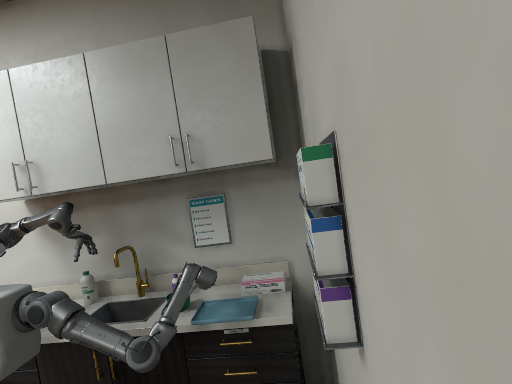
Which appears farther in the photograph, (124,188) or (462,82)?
(124,188)

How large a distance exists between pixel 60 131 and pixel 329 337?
1.446 m

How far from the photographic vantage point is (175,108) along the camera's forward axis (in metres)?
1.252

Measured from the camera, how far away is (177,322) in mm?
1243

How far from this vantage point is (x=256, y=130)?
47.96 inches

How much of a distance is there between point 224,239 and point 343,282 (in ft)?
3.609

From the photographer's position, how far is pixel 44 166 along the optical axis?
4.413ft

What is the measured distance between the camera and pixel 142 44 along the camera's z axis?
1247mm

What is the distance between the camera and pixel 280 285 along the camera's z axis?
4.558ft

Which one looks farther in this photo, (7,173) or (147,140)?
(7,173)

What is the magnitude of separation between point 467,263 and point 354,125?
250 millimetres

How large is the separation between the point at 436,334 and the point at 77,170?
1506 mm

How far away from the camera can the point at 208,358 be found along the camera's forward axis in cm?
123.4

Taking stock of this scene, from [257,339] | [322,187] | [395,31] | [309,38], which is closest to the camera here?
[395,31]

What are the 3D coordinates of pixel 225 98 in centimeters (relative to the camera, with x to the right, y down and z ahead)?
(-13.5, -41.2, 122.3)

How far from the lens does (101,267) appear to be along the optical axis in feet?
5.613

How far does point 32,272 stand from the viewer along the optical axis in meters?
1.768

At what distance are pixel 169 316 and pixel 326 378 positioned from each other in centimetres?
111.7

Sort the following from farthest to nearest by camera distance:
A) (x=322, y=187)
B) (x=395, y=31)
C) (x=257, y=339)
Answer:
(x=257, y=339)
(x=322, y=187)
(x=395, y=31)

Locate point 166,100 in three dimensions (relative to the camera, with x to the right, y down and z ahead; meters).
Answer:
(-0.405, -0.414, 1.254)

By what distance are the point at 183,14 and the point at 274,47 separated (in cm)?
54.5

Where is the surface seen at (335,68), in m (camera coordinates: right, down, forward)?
(0.127, -0.198, 0.444)

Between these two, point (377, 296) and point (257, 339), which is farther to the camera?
point (257, 339)
